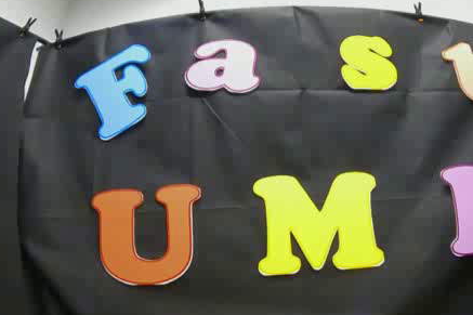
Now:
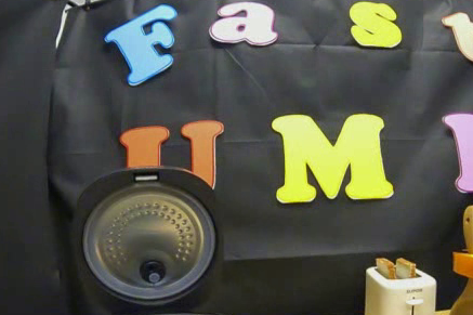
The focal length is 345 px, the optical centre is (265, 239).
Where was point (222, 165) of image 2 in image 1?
[200, 234]
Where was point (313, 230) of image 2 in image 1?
[299, 301]
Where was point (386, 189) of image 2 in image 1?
[377, 257]
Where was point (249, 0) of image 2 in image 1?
[229, 37]
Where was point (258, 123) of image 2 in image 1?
[238, 186]
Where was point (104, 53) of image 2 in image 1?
[74, 101]
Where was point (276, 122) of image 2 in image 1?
[258, 185]
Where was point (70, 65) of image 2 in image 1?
[40, 114]
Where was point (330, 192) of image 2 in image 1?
[316, 262]
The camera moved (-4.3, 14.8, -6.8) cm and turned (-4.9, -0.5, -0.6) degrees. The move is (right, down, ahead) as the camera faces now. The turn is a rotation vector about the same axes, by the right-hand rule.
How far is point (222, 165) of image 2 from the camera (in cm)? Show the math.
In image 1: (200, 234)
Lens distortion: too large to triangulate
Depth ≈ 99.0 cm
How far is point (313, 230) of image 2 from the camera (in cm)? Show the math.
In image 1: (299, 301)
Lens distortion: too large to triangulate
Depth ≈ 99.2 cm
